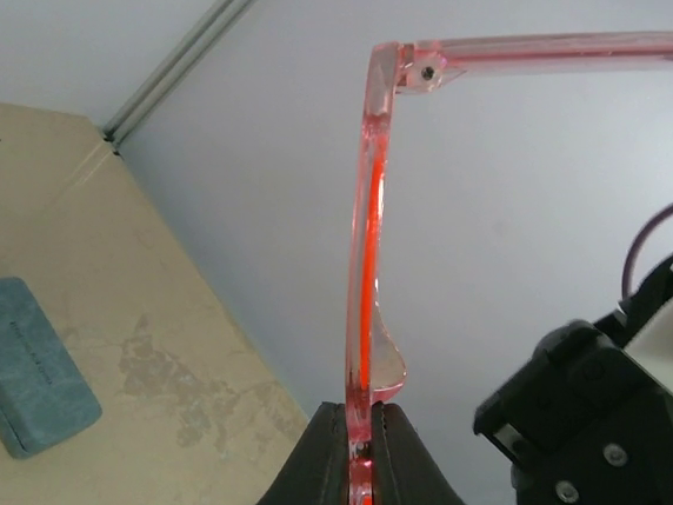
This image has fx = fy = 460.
How far does the spot at pixel (211, 131) lie from the point of view of this shot in centimetres? Reply in plain English.
Answer: The spot at pixel (211, 131) has a depth from the camera of 77.4 cm.
Which is at less depth: the spot at pixel (225, 259) or the spot at pixel (173, 429)? Reply in plain English.
Answer: Of the spot at pixel (225, 259) and the spot at pixel (173, 429), the shallower in depth is the spot at pixel (173, 429).
Between the spot at pixel (190, 303) and the spot at pixel (553, 404), what's closest to the camera? Reply in plain English.
Answer: The nearer to the camera, of the spot at pixel (190, 303) and the spot at pixel (553, 404), is the spot at pixel (553, 404).
